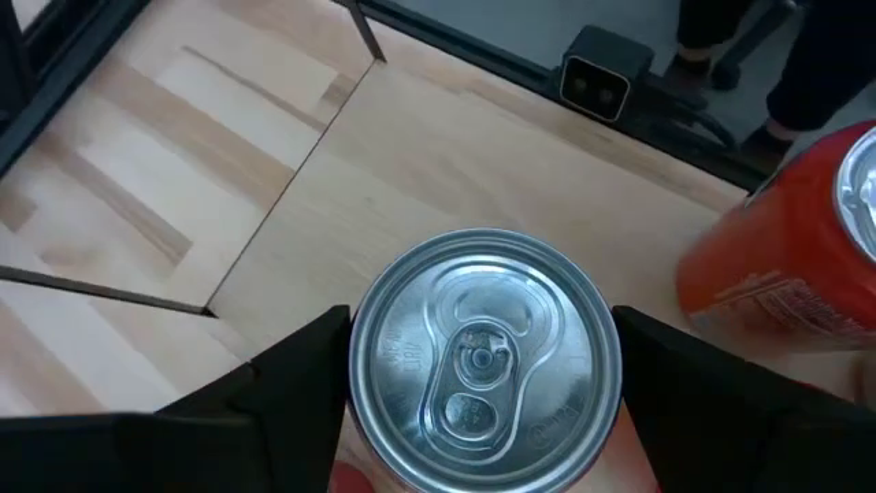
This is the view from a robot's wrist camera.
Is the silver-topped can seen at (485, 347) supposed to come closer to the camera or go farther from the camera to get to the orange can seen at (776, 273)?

farther

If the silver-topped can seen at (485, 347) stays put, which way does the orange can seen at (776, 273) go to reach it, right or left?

left

